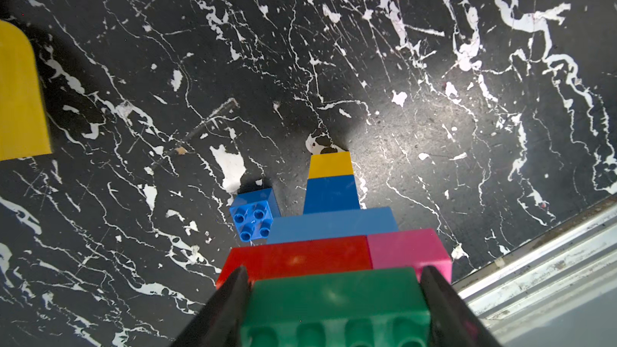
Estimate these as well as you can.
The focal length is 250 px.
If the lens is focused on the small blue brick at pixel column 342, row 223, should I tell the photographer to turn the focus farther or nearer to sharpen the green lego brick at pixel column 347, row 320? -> Nearer
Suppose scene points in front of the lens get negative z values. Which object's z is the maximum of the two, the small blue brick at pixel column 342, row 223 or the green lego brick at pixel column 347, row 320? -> The green lego brick
